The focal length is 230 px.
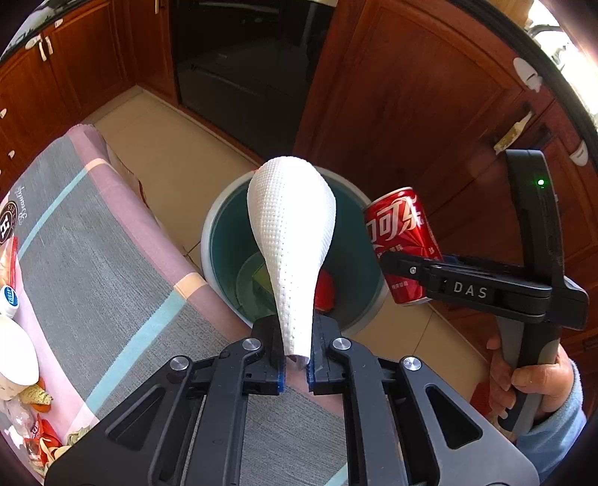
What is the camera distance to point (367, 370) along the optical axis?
0.200 ft

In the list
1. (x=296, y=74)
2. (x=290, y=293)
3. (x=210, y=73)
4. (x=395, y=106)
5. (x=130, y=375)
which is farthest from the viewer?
(x=210, y=73)

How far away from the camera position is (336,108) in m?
0.403

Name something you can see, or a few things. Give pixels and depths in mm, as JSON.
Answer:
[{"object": "bin", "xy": [209, 239], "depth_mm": 240}]

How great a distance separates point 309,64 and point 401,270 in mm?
427

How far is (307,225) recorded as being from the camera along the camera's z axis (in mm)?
89

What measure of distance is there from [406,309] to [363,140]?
1.909 feet

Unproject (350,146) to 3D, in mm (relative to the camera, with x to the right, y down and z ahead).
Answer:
(127, -210, 457)

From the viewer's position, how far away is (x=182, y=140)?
813 mm

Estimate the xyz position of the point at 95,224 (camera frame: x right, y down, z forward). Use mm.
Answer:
(-193, -19, 165)

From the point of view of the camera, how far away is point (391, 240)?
17.4cm

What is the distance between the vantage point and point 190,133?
83.2 centimetres

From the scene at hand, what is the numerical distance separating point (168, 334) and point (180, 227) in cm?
61.0

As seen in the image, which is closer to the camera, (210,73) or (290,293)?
(290,293)

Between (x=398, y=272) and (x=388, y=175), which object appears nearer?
(x=398, y=272)

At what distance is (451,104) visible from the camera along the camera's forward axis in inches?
9.81

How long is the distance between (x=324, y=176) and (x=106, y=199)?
0.886ft

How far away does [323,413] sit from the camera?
14.4cm
